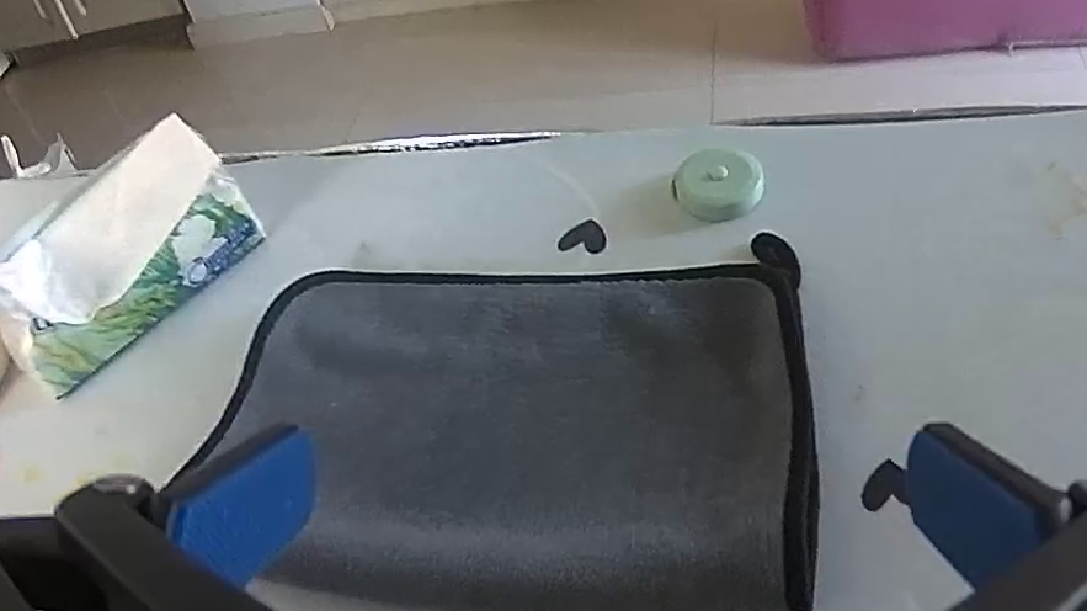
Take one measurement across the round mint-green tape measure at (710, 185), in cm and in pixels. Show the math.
Physical span ~ 5.1 cm
Edges: (672, 185), (763, 185)
Span in the image = 763 - 672 = 91 px
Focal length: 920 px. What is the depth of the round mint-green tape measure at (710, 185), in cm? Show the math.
Depth = focal length * physical span / span in the image = 920 * 5.1 / 91 = 51.6 cm
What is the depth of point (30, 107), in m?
2.387
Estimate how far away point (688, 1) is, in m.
2.085
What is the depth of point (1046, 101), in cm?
165.4
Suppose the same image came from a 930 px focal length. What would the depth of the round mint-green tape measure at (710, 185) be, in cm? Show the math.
Depth = focal length * physical span / span in the image = 930 * 5.1 / 91 = 52.1 cm
